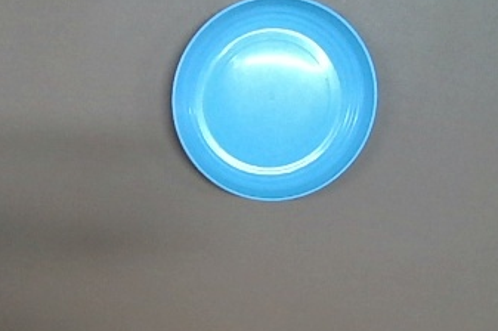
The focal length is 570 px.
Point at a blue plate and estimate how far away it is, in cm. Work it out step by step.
Position in the image: (274, 82)
Opposite edges: (173, 98), (376, 98)
Apparent size = 376 - 173 = 203 px
True size ≈ 19.6 cm
Depth = focal length · true size / apparent size = 570 · 19.6 / 203 = 55.0 cm
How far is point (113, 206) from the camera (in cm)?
60.2
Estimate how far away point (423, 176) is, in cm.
58.9
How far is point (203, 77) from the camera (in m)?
0.562
